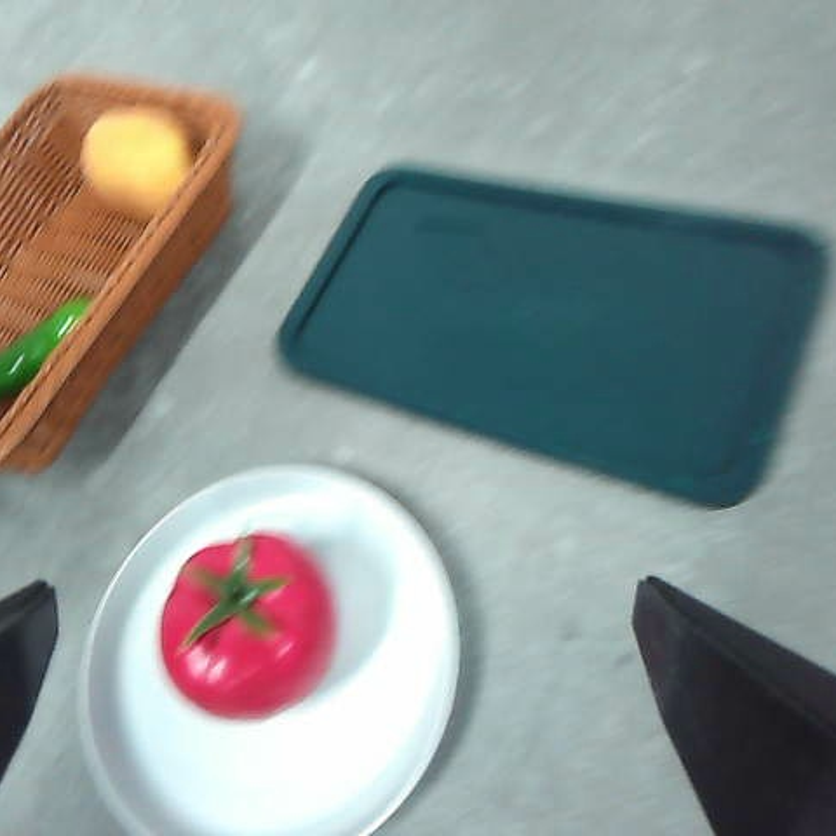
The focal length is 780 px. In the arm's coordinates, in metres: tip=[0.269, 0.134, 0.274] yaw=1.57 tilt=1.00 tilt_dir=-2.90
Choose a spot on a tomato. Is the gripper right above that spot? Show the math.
Tomato: at (248, 619)
Where the gripper would land: (554, 811)
Error right in the image: about -0.106 m
Error up in the image: about 0.066 m
Image right, in the arm's axes = (cos(yaw), sin(yaw)) = (cos(1.57), sin(1.57)) = (0.001, 1.000)
Image up, in the arm's axes = (-sin(yaw), cos(yaw)) = (-1.000, 0.001)
Move = error right * image right + error up * image up = -0.106 * (0.001, 1.000) + 0.066 * (-1.000, 0.001) = (-0.066, -0.106) m
Goal = tip + move = (0.269, 0.134) + (-0.066, -0.106) = (0.203, 0.028) m
Distance to move = sqrt((-0.066)^2 + (-0.106)^2) = 0.125 m
Lined up (within 0.02 m)? 0.125 >= 0.02, so no
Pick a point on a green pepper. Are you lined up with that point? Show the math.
Green pepper: at (4, 375)
Where the gripper would land: (554, 811)
Error right in the image: about -0.285 m
Error up in the image: about 0.239 m
Image right, in the arm's axes = (cos(yaw), sin(yaw)) = (cos(1.57), sin(1.57)) = (0.001, 1.000)
Image up, in the arm's axes = (-sin(yaw), cos(yaw)) = (-1.000, 0.001)
Move = error right * image right + error up * image up = -0.285 * (0.001, 1.000) + 0.239 * (-1.000, 0.001) = (-0.239, -0.285) m
Goal = tip + move = (0.269, 0.134) + (-0.239, -0.285) = (0.030, -0.151) m
Distance to move = sqrt((-0.239)^2 + (-0.285)^2) = 0.372 m
Lined up (within 0.02 m)? 0.372 >= 0.02, so no
